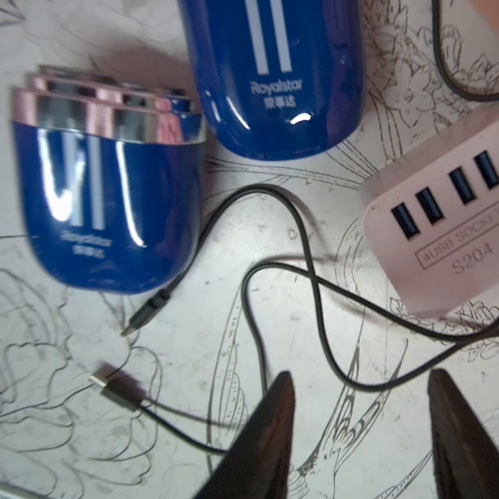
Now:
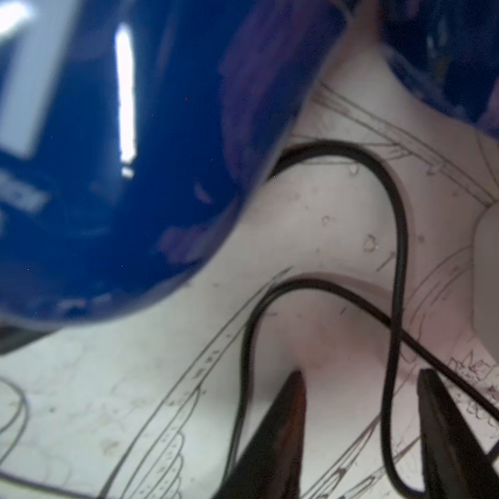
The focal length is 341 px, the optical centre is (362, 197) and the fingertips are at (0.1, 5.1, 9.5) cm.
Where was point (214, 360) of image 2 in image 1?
[235, 323]
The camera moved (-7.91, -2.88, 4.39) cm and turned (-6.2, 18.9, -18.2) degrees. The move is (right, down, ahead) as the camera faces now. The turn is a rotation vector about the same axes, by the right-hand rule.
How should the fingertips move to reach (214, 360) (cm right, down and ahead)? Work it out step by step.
In image 1: (235, 323)
Lens distortion: small
Corrected for the turn = (235, 323) rotated by (6.2, -18.9, 18.2) degrees = (54, 232)
Disparity in x = 54 - 214 = -160 px
Pixels from centre = 54 - 362 = -308 px
Depth = (focal length × move right - pixels from centre × move ahead) / disparity = (341 × (-7.91) - (-308) × 4.39) / (-160) = (-2697.31 - (-1352.12)) / (-160) = -1345.19 / (-160) = 8.4 cm
Right of the camera ≈ -3.7 cm
Down from the camera ≈ 3.8 cm
Offset = (right, down, depth) - fingertips = (-3.7, 3.8, 8.4) - (0.1, 5.1, 9.5) = (-3.8, -1.3, -1.1) cm
Is that point where the fingertips would close? maybe
